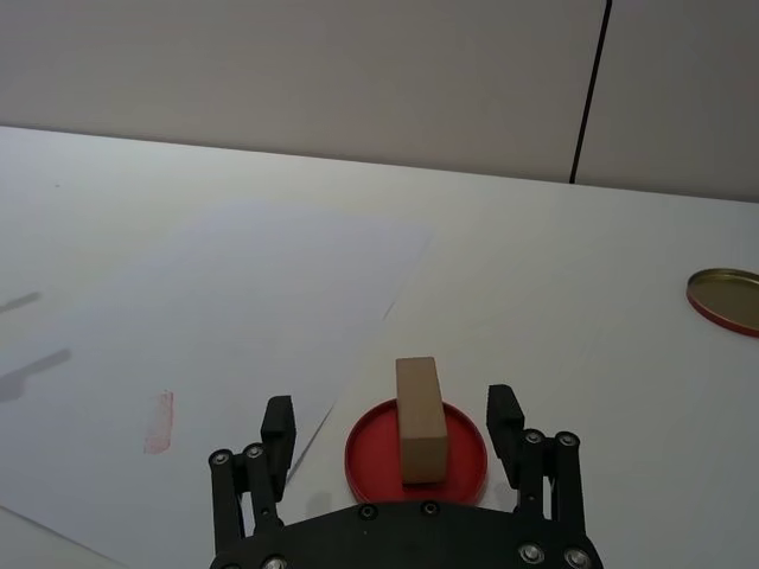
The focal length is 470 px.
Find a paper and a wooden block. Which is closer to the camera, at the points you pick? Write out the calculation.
Paper: pixel (259, 302), depth: about 31.6 cm
Wooden block: pixel (422, 429), depth: about 19.0 cm
Comparison: 19.0 < 31.6
Answer: wooden block
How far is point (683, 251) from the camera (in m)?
0.347
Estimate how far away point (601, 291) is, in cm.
31.5
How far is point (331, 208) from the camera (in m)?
0.421
